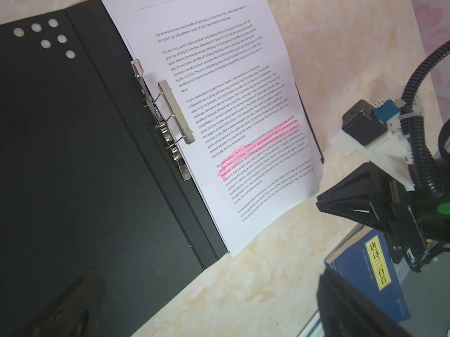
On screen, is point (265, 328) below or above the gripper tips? below
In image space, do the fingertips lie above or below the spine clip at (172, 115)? below
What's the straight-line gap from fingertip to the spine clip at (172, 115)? roughly 182 mm
